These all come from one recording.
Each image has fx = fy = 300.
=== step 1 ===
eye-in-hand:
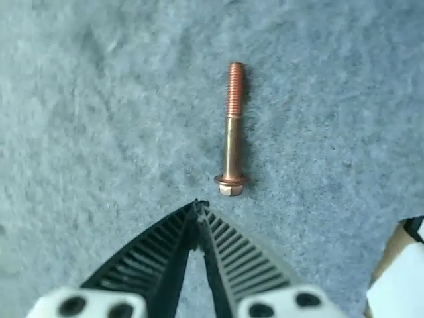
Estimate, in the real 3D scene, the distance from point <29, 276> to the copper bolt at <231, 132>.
238mm

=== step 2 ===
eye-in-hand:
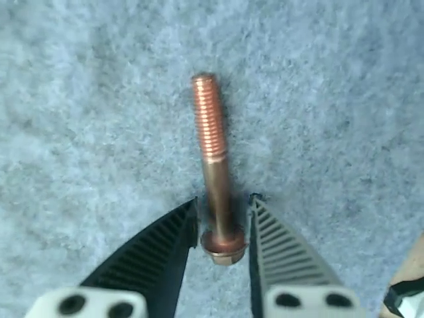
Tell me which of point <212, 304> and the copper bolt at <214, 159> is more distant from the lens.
Point <212, 304>

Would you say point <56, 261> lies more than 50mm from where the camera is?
Yes

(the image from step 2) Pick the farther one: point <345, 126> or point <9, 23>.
Point <345, 126>

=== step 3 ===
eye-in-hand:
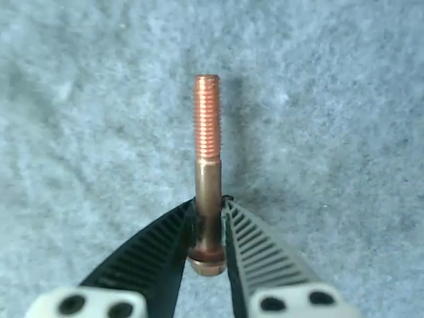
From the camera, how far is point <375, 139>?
121mm

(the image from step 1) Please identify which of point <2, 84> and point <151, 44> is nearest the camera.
Point <151, 44>

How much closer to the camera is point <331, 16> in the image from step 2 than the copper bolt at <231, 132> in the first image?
73mm

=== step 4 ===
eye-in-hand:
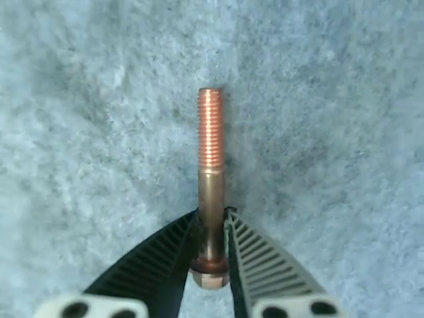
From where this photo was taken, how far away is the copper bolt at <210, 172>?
113mm

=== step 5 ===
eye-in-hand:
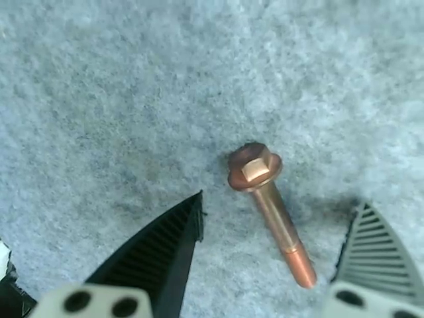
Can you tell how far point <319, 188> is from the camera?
114mm

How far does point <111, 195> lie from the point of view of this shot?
149mm

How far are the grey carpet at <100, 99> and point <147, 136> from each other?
24mm

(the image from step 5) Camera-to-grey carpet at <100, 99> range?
124mm

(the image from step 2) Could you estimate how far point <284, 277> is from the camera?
83mm

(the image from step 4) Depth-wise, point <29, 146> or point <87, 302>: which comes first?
Point <87, 302>

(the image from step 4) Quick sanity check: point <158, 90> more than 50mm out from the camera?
Yes

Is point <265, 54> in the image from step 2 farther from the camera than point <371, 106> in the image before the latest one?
No

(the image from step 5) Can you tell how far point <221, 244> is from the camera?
144mm

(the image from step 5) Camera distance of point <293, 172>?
114mm

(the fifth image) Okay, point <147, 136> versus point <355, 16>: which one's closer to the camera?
Point <355, 16>

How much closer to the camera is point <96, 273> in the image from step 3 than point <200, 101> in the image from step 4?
23mm

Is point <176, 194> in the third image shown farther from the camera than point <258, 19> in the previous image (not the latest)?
Yes

